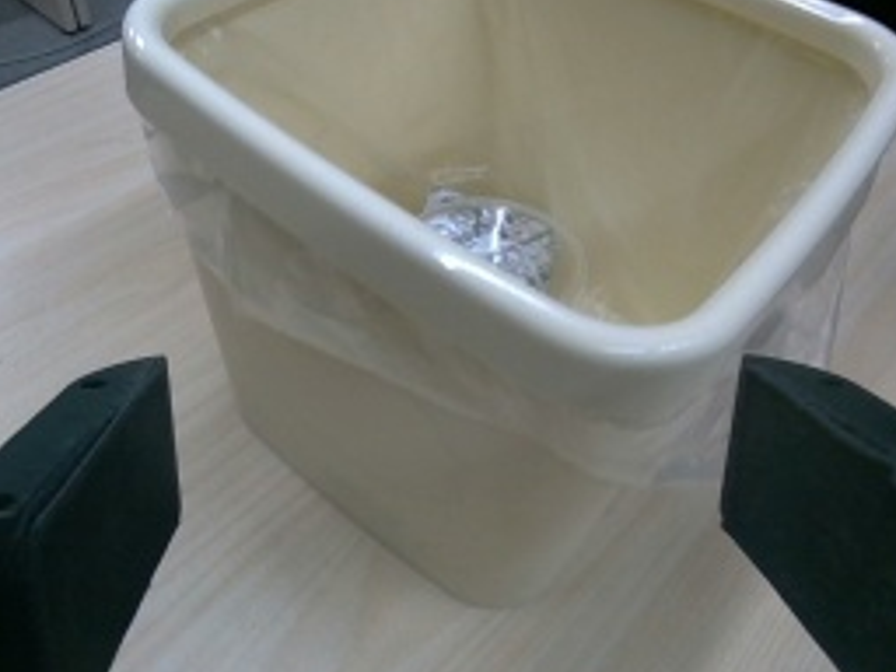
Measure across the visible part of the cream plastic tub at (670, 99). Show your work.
True size ≈ 18.8 cm
Edge pixels: (148, 129), (818, 356)
Size in pixels = √((818 − 148)² + (356 − 129)²) = 707 px
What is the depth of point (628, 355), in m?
0.13
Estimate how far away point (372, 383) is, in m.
0.19
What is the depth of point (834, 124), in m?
0.21
